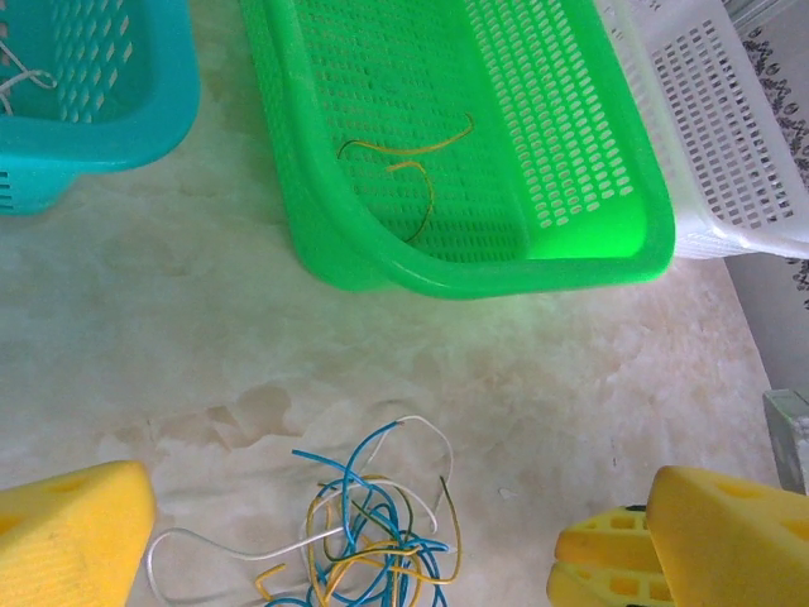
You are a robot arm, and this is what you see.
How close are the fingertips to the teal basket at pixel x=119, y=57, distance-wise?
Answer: 16.4 centimetres
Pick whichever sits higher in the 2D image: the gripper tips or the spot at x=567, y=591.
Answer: the gripper tips
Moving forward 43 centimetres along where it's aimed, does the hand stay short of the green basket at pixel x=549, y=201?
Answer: no
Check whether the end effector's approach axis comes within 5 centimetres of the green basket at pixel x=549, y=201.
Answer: no
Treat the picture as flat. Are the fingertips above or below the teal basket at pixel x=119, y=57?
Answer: below
